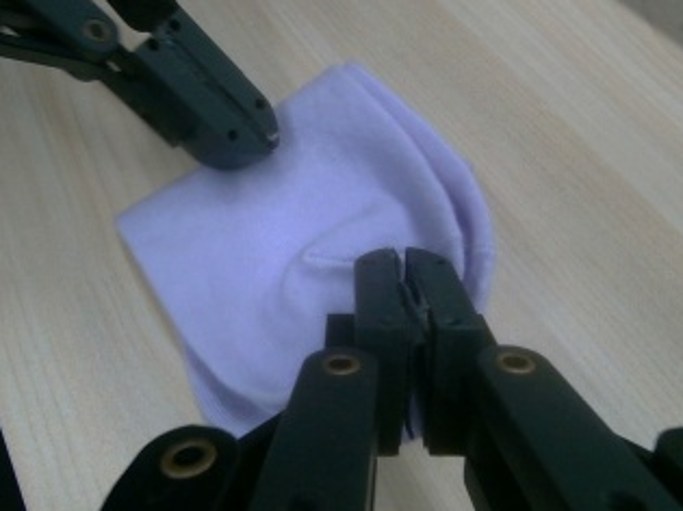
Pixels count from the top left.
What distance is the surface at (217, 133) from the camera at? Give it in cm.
The z-distance from the camera to the surface at (217, 133) is 12 centimetres.
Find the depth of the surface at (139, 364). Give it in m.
The estimated depth of the surface at (139, 364) from the camera is 0.14 metres.
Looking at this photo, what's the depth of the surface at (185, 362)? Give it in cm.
The distance between the lens and the surface at (185, 362) is 13 centimetres.
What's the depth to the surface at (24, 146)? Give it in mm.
Seen from the camera, the surface at (24, 146) lies at a depth of 167 millimetres.
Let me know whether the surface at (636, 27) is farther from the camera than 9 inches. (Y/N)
N.
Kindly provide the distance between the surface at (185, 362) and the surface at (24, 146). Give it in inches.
The segment joining the surface at (185, 362) and the surface at (24, 146) has a length of 4 inches.
